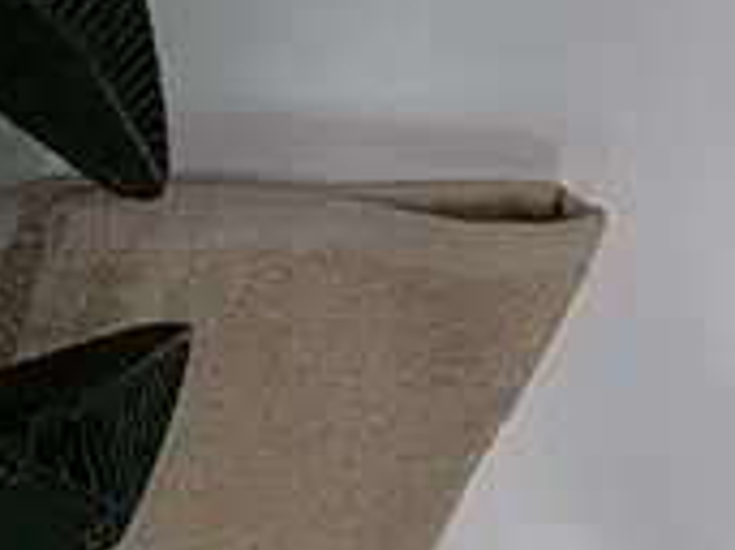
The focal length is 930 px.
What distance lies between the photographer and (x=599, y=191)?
0.309m

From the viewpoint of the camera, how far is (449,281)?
29.1cm

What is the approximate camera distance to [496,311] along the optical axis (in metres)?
0.307

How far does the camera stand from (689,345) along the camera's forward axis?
40.6 centimetres

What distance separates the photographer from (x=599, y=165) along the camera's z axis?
11.80 inches

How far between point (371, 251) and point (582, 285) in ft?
0.332

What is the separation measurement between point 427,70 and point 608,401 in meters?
0.213

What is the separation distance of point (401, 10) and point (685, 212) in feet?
0.528

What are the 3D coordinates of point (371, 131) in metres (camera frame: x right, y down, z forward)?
(0.002, -0.039, 0.250)

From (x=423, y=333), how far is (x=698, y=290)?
0.142 metres

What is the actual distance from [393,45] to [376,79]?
10 mm

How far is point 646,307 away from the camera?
36.9 centimetres

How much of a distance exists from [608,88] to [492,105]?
42mm

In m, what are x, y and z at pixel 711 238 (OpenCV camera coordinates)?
(0.138, -0.014, 0.357)

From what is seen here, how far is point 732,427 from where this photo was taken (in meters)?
0.488

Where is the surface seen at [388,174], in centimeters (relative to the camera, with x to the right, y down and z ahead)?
(0.7, -2.9, 26.3)

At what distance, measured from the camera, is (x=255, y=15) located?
0.215 m

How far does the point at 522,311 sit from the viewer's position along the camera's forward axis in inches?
12.24
